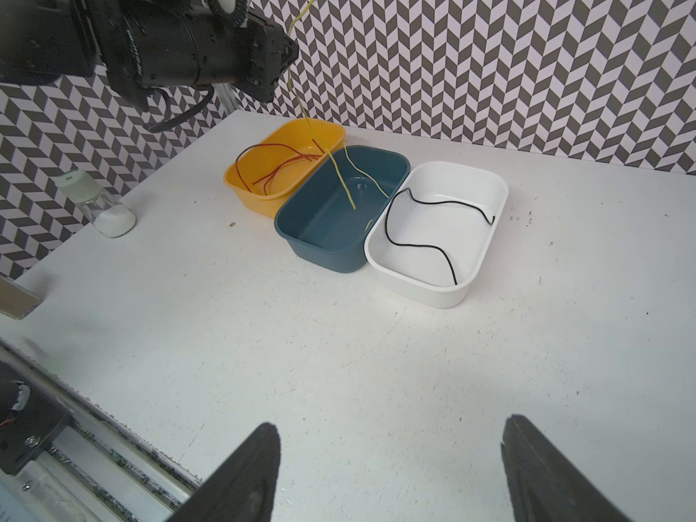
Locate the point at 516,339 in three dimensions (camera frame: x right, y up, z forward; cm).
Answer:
(22.4, -9.7, 36.2)

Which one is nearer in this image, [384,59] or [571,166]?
[571,166]

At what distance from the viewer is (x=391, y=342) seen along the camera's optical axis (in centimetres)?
40.7

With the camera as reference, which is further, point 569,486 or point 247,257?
point 247,257

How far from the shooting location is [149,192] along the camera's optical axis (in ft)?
2.549

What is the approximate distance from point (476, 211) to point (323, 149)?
38.7cm

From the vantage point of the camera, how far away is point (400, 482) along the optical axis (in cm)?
30.0

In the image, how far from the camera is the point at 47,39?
0.796 ft

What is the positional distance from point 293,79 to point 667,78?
0.738 m

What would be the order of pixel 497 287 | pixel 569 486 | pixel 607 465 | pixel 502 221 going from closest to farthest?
pixel 569 486 → pixel 607 465 → pixel 497 287 → pixel 502 221

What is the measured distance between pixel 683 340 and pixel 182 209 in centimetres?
89.6

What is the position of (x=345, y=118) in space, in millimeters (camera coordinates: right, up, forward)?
(-1, 340, 759)

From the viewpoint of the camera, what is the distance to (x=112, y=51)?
0.256 metres

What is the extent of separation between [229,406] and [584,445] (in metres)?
0.422

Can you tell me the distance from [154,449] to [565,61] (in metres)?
0.813

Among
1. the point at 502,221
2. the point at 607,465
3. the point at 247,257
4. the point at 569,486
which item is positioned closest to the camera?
the point at 569,486

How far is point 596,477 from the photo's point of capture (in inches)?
9.99

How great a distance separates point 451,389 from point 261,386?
0.844ft

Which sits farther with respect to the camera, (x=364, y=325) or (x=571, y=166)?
(x=571, y=166)

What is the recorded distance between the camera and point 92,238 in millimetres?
697

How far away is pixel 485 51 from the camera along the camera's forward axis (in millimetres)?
514

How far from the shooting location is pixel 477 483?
28.0 centimetres

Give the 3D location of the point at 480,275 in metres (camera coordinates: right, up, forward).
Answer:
(0.208, -0.021, 0.436)
